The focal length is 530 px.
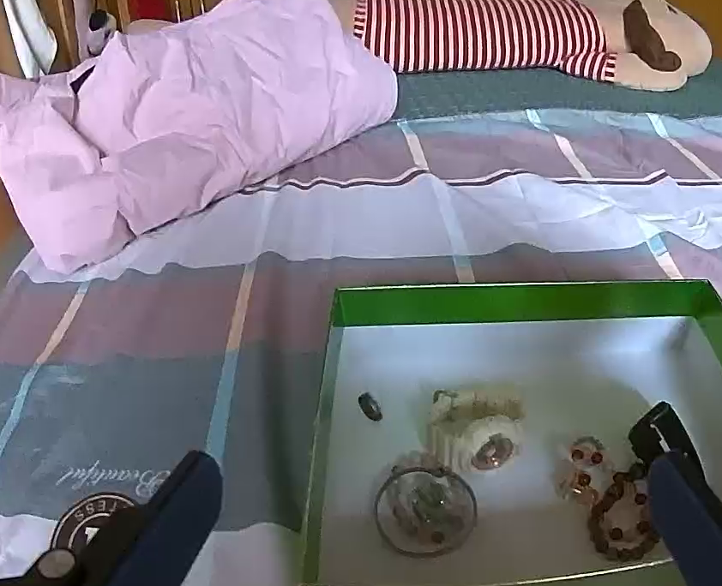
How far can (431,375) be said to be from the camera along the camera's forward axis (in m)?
0.38

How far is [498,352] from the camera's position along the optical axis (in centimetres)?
37.8

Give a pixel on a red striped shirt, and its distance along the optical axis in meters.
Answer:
[492,30], 0.954 meters

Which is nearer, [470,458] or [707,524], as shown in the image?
[707,524]

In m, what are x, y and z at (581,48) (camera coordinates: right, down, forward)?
(0.438, -0.511, 0.934)

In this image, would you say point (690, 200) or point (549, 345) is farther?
point (690, 200)

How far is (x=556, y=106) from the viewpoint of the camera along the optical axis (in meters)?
0.81

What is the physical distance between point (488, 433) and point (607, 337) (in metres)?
0.14

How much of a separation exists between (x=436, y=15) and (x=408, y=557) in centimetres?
98.8

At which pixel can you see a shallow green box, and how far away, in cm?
(517, 298), 35.2 cm

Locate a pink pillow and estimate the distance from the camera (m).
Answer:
(192, 113), 0.584 m

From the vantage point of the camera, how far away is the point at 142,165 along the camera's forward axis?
0.54 meters

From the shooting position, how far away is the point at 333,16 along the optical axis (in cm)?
70.7

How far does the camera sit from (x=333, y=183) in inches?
24.94

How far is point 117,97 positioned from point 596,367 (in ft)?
1.97

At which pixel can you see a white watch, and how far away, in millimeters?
[477, 428], 299 millimeters

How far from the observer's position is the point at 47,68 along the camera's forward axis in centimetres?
61.6

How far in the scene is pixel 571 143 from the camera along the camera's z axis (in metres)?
0.68

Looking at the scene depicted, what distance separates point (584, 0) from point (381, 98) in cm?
62.8

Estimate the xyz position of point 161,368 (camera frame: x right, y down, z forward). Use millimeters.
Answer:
(-167, 61, 416)

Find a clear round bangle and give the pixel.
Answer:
[424,515]

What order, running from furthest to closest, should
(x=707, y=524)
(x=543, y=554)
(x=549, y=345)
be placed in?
(x=549, y=345), (x=543, y=554), (x=707, y=524)

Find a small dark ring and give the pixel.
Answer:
(369, 407)
